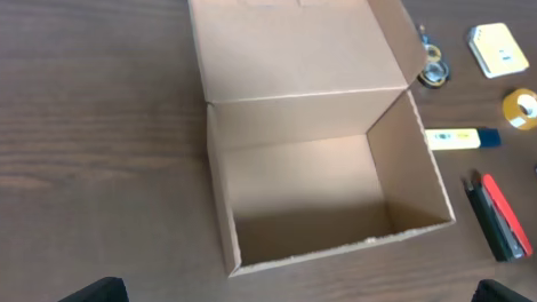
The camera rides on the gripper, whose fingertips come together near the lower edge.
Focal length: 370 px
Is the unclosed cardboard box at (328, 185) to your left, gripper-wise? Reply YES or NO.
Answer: NO
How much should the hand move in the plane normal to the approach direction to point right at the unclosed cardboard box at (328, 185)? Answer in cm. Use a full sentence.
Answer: To line the gripper up with the unclosed cardboard box at (328, 185) in its own frame, it should move 3.5 centimeters right and 12.7 centimeters down.
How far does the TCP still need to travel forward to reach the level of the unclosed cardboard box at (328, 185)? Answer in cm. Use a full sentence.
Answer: The along-axis distance from the fingertips to the unclosed cardboard box at (328, 185) works out to 29.0 centimeters.
